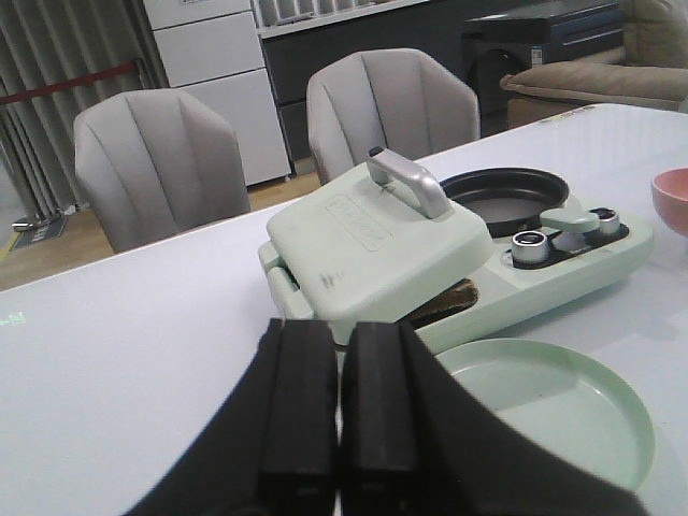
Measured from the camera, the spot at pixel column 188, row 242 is 884 mm away.
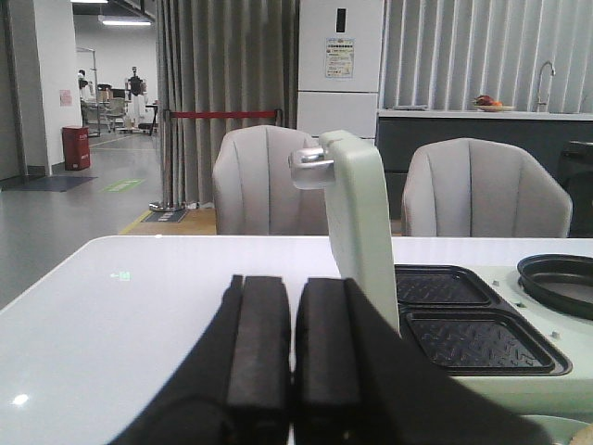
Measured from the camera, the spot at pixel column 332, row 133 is 500 mm away.
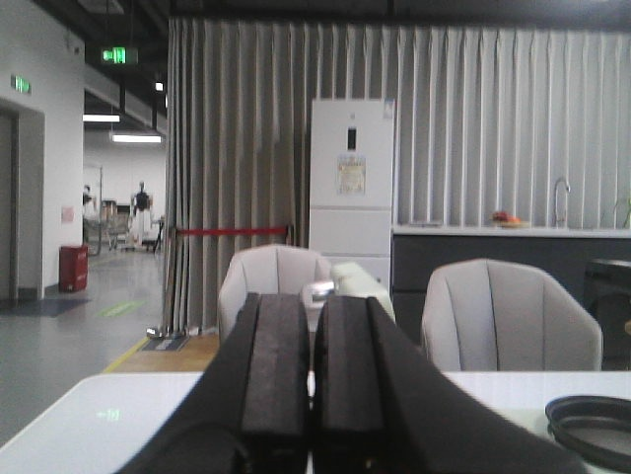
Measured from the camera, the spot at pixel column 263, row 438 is 73 mm away.
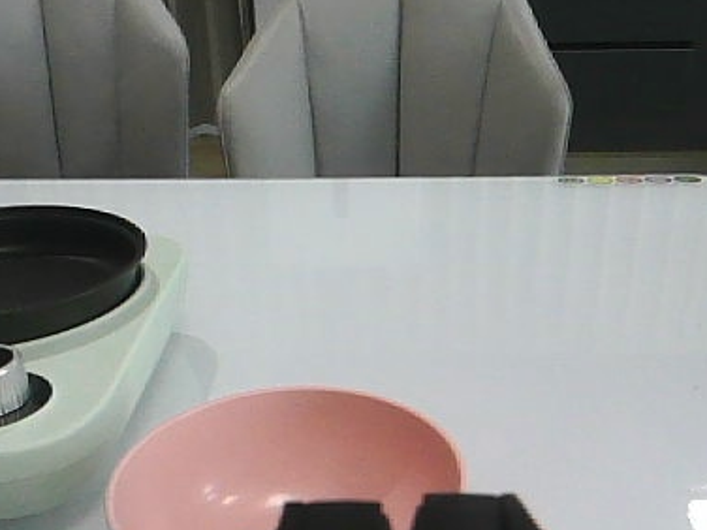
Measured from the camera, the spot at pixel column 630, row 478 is 442 mm away.
